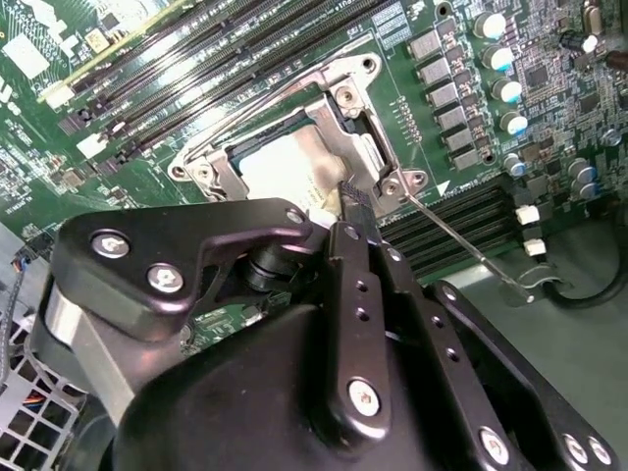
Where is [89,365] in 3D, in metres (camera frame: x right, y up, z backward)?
(-0.040, -0.024, -0.070)

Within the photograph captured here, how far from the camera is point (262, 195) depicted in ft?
0.574

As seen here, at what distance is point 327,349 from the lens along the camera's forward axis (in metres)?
0.072

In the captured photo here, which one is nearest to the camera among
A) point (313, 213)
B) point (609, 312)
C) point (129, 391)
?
point (129, 391)

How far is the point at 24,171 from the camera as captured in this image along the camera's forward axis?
6.92 inches

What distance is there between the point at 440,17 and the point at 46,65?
0.152 metres

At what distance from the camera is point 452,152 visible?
0.168 m

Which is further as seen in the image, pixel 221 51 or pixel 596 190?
pixel 596 190

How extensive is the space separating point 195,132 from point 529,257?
0.567 ft

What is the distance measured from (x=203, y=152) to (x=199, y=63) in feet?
0.119

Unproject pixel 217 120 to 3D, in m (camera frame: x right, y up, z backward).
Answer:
(-0.040, 0.047, -0.161)

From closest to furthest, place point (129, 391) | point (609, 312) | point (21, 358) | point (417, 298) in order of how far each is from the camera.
point (129, 391)
point (417, 298)
point (609, 312)
point (21, 358)

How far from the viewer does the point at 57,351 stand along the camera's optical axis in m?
0.077

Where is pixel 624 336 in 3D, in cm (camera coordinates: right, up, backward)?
(12.2, -4.0, -15.1)

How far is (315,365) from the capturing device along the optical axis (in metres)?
0.074

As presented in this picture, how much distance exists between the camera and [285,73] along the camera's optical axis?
151mm

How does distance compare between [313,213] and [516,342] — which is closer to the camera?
[313,213]

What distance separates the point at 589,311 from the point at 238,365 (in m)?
0.165

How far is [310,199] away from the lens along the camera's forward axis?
17.5 centimetres

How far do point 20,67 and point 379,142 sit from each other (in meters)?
0.147

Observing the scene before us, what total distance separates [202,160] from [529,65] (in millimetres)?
138

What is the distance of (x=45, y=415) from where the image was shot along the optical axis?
0.233 metres

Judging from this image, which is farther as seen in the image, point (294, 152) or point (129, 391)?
point (294, 152)
